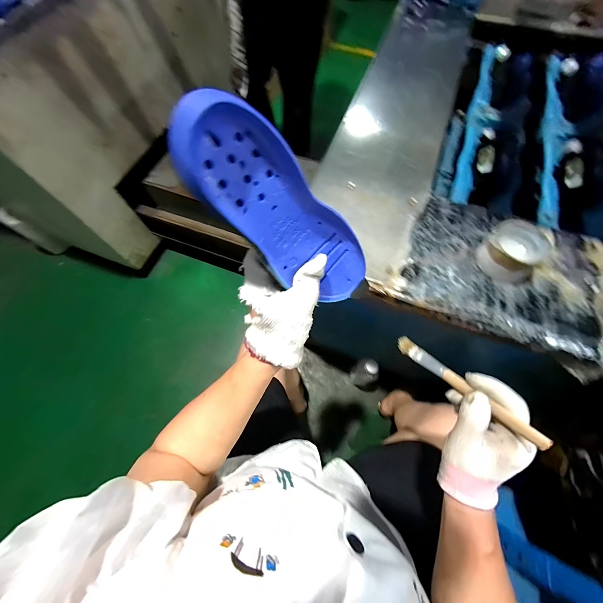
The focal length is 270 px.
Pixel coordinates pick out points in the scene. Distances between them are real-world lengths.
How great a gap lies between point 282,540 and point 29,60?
3.212ft

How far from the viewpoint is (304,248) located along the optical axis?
26.1cm

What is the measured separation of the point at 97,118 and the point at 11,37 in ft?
0.740

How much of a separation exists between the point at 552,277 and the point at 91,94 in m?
1.154

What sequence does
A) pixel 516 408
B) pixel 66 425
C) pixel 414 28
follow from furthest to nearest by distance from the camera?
pixel 66 425 → pixel 414 28 → pixel 516 408

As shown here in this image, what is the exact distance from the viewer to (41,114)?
63.9 cm

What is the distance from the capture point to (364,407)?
36.53 inches

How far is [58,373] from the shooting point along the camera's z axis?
1.100m

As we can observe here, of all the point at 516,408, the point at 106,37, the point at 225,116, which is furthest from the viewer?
the point at 106,37

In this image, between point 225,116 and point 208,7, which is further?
point 208,7

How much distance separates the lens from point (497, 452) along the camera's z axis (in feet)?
0.770

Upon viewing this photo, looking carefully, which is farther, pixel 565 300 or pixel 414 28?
pixel 414 28

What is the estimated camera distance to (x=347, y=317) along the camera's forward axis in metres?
1.006

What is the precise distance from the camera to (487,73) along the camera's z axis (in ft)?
2.290

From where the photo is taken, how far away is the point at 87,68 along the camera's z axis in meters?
0.701

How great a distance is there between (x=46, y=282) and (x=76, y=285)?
77 millimetres

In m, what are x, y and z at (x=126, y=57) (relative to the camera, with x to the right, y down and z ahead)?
(-0.505, -0.702, 0.771)

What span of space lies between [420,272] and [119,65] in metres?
1.004

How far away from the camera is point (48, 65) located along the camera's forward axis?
61.4cm

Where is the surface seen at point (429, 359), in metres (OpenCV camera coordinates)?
(0.145, 0.066, 0.303)

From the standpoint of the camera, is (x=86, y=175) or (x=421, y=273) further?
(x=86, y=175)

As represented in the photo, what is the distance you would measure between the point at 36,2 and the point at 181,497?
0.971 m

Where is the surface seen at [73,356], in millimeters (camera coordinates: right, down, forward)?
(-953, 231, 1118)
